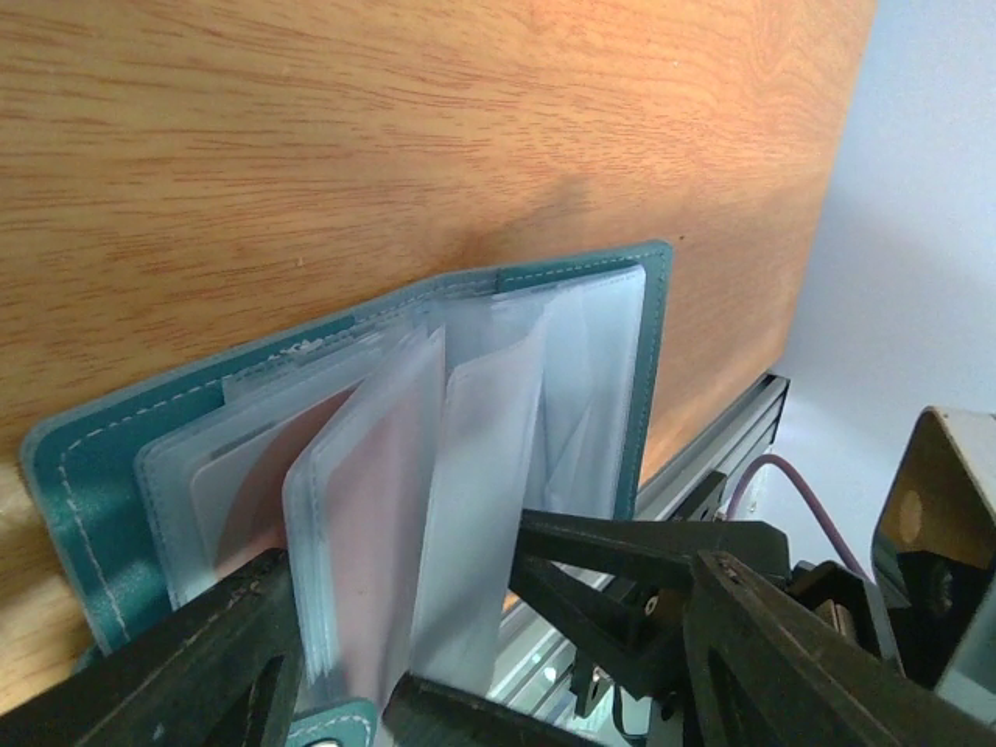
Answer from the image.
Operator: Find the offset of the card holder located at column 78, row 455 from the fingertip point, expressed in the gripper frame.
A. 0.060 meters to the left / 0.023 meters down / 0.000 meters forward
B. 0.060 meters to the right / 0.023 meters up / 0.000 meters forward
C. 0.060 meters to the right / 0.023 meters down / 0.000 meters forward
D. 0.060 meters to the left / 0.023 meters up / 0.000 meters forward
Robot: D
